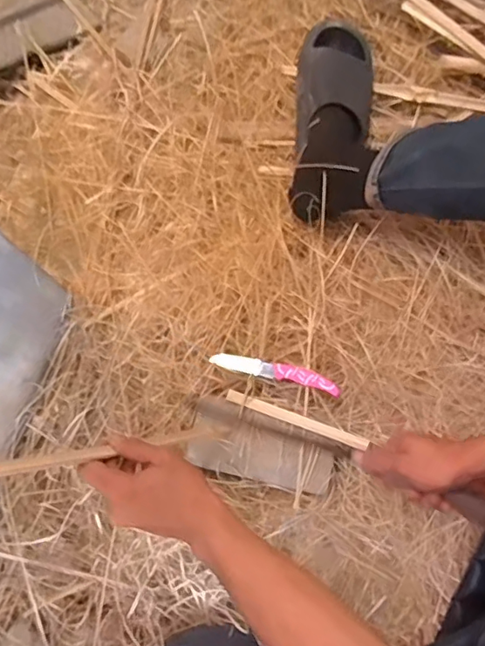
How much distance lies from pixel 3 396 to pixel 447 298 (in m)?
0.67

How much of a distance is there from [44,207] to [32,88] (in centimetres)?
24.9

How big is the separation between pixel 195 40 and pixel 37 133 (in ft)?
1.10

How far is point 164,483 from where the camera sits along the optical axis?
49.0cm

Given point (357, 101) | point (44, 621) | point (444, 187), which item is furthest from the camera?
point (357, 101)

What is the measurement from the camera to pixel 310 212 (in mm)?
804

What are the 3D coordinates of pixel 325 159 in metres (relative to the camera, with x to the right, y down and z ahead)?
(0.121, -0.227, 0.784)

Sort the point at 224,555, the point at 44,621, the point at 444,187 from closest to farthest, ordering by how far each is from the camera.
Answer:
the point at 224,555
the point at 444,187
the point at 44,621

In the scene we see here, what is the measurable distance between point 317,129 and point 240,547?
0.60 meters

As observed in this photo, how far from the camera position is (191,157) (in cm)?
95.8

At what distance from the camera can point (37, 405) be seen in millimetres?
854

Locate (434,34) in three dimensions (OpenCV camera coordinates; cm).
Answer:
(31.1, -45.7, 89.3)

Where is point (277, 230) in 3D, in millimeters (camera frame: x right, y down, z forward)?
(57, -139, 849)

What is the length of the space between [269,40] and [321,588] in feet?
2.87

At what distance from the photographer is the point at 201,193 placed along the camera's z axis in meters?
0.92

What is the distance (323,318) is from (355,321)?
0.164ft

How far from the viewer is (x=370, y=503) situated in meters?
0.73

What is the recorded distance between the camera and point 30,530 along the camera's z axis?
789 mm

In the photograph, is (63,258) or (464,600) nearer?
(464,600)

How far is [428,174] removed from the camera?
682 millimetres

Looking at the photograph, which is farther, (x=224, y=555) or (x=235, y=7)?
(x=235, y=7)

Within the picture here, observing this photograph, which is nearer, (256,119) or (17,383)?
(17,383)

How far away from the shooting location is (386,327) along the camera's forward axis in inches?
32.13
